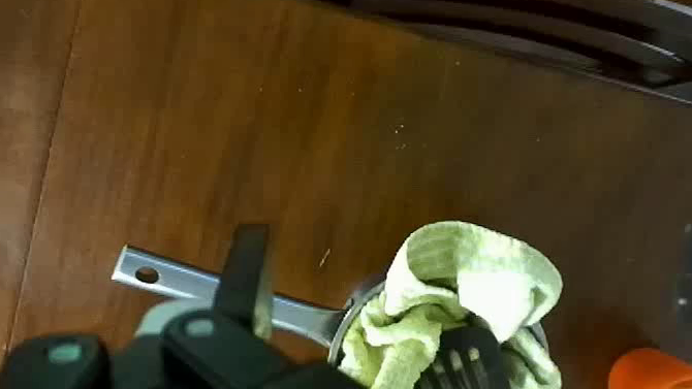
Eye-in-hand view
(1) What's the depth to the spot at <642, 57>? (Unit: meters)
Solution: 0.646 meters, roughly.
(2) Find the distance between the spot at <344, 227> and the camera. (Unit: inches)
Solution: I'd say 22.9 inches.
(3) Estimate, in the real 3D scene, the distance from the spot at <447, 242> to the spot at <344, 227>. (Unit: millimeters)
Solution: Around 114 millimeters, point to point.
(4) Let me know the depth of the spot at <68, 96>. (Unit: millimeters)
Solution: The depth is 550 millimeters.
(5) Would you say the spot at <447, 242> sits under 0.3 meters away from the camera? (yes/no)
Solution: no
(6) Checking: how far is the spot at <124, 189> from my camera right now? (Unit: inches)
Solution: About 22.2 inches.
